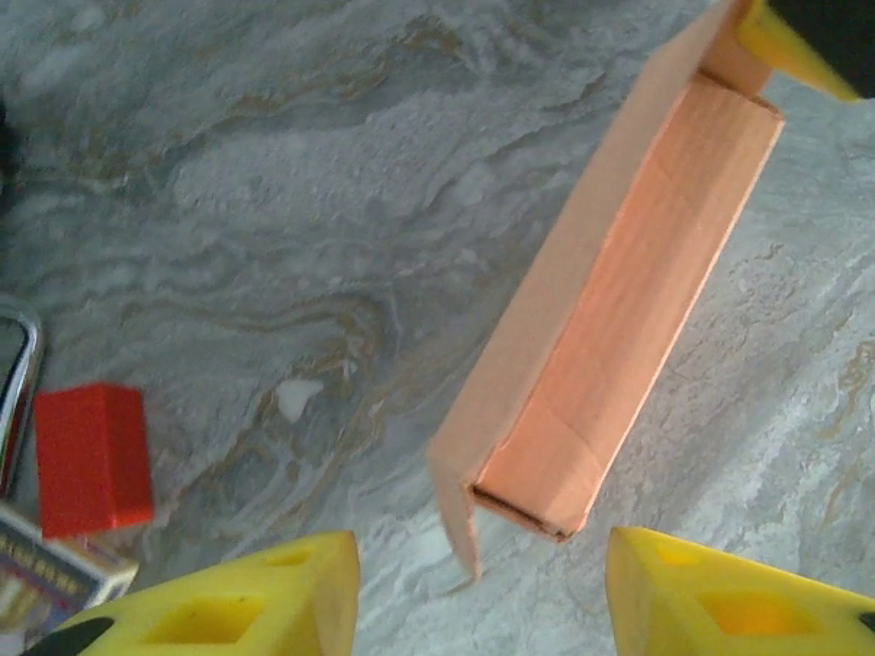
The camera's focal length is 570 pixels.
Quick one, camera's view: which side of the red block located at (93, 457) is closer to the gripper, right or left? -> Right.
For the red block located at (93, 457) to come early in a sideways sweep across the picture, which side should the sweep start on, right or left? -> Left.
